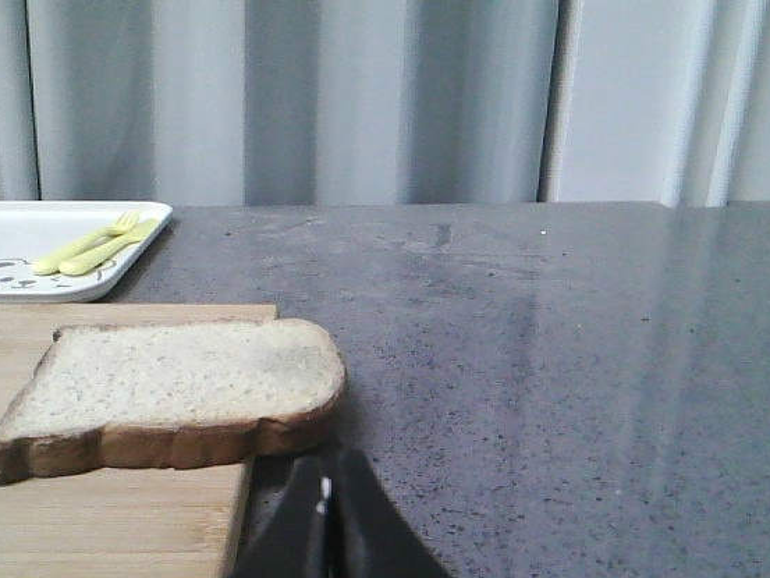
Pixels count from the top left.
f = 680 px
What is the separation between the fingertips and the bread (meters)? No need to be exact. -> The gap is 0.18 m.
